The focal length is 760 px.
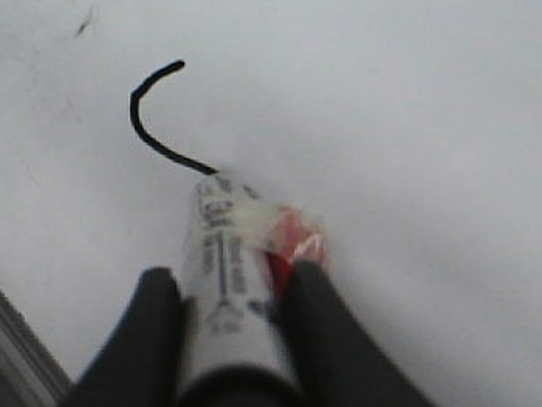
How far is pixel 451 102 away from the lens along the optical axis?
17.5cm

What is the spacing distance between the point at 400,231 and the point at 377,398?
10.9 centimetres

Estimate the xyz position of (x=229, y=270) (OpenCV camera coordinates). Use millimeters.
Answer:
(-6, 10, 114)

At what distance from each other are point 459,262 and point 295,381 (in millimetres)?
102

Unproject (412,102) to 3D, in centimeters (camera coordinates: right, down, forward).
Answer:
(3.3, -2.4, 17.9)

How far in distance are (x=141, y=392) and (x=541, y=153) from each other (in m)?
0.117

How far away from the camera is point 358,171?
0.620 feet

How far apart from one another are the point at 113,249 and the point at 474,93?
0.116 meters

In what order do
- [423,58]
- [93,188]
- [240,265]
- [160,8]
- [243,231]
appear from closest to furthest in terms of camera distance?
1. [240,265]
2. [243,231]
3. [423,58]
4. [160,8]
5. [93,188]

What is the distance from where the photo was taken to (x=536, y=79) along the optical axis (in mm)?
166

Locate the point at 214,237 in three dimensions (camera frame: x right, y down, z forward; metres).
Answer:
(-0.010, 0.006, 0.130)

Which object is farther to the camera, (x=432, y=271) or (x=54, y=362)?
(x=54, y=362)

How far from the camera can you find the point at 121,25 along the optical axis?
0.704 ft

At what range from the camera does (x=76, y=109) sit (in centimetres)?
22.7

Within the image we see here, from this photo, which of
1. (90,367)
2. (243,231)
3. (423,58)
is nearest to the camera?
(90,367)

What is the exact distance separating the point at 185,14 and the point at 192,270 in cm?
10.6

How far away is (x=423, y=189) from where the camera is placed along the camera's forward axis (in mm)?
182

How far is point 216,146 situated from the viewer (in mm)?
207

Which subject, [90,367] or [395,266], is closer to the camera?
[90,367]

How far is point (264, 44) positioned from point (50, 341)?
0.122 m

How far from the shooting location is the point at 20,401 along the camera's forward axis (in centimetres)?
25.0

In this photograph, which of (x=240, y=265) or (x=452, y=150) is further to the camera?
(x=452, y=150)

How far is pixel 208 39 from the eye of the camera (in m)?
0.202
